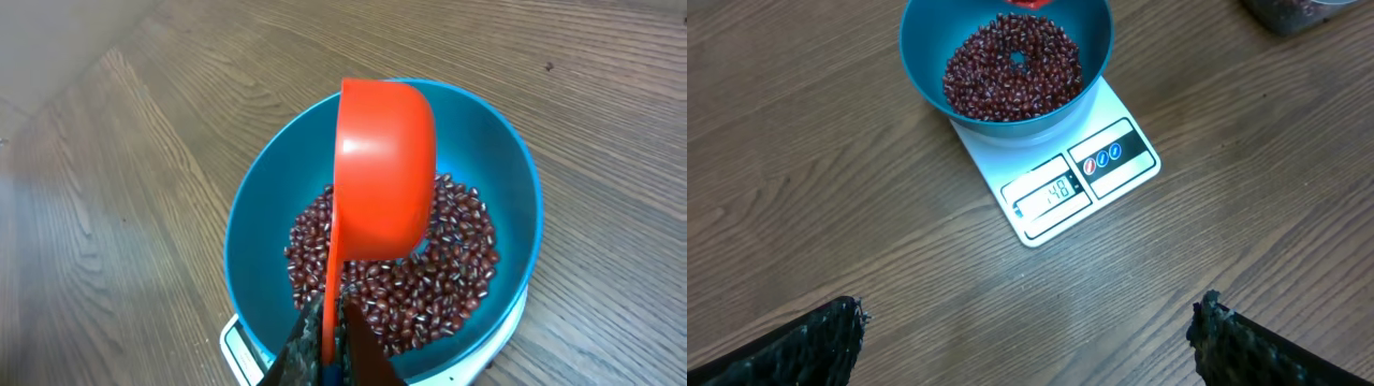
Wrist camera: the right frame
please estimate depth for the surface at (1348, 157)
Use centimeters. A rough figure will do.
34 cm from the camera.
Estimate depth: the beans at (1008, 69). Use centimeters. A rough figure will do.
32 cm from the camera.
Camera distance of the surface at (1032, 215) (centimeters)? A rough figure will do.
Depth: 32 cm.
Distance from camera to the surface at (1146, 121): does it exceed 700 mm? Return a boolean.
False
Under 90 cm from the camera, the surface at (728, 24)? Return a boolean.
True
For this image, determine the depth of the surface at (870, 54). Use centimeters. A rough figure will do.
It's 39 cm away.
